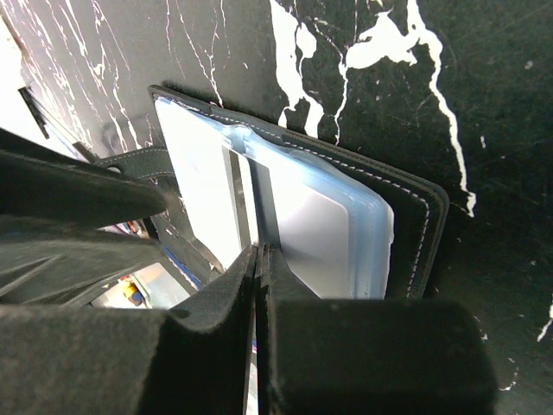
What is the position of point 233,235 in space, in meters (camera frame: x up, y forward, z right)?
(-0.013, 0.173, -0.022)

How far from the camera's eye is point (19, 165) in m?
0.12

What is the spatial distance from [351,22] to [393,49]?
0.01 m

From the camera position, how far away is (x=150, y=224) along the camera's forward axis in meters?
0.37

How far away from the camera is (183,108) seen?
0.15 m

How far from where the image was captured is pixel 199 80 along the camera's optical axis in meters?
0.15

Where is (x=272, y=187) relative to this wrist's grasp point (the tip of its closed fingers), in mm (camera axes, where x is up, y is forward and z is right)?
(25, -23, 6)

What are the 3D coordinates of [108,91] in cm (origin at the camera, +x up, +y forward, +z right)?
(8.7, 24.5, -12.3)

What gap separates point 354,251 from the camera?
106mm

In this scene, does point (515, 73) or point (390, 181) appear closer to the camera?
point (515, 73)

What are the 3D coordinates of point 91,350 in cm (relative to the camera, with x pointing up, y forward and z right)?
(-1.3, 3.1, -1.7)

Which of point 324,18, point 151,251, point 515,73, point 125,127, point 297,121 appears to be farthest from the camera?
point 125,127

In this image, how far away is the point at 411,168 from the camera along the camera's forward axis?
0.298 feet

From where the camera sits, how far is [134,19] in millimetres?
162

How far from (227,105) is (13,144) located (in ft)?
0.27

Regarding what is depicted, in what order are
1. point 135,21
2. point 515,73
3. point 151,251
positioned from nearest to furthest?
point 515,73, point 151,251, point 135,21

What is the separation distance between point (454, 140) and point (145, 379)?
0.258 ft

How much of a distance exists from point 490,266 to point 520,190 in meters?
0.02

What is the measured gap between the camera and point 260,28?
0.346ft

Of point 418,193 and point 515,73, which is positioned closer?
point 515,73

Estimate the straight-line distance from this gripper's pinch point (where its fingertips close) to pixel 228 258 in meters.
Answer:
0.05

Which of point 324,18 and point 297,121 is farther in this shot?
point 297,121

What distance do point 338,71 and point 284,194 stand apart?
0.152 ft

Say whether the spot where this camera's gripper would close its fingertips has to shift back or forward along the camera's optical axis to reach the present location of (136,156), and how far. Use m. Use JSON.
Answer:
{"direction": "forward", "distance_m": 0.082}

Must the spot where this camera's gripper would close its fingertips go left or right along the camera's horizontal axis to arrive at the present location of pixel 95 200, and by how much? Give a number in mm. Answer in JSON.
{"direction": "left", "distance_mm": 68}

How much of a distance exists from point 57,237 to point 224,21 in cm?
9.5

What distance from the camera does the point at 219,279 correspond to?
0.327 feet
